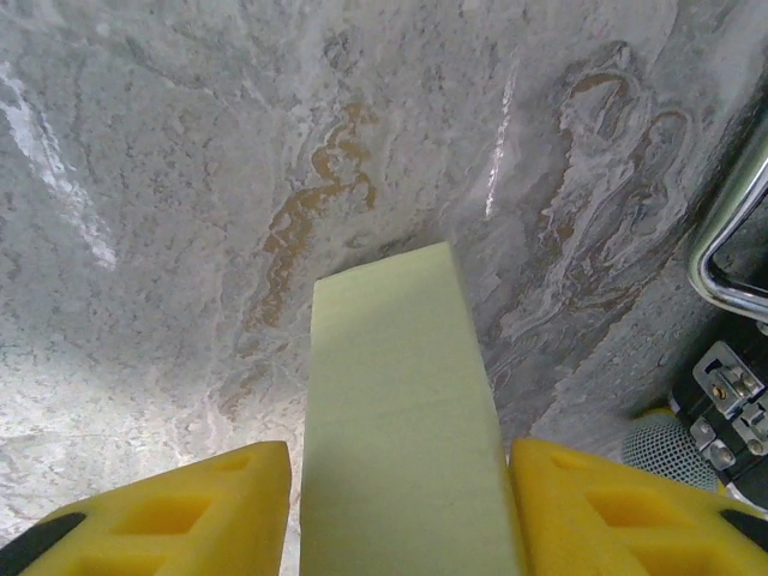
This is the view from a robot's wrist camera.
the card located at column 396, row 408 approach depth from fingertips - 0.6 centimetres
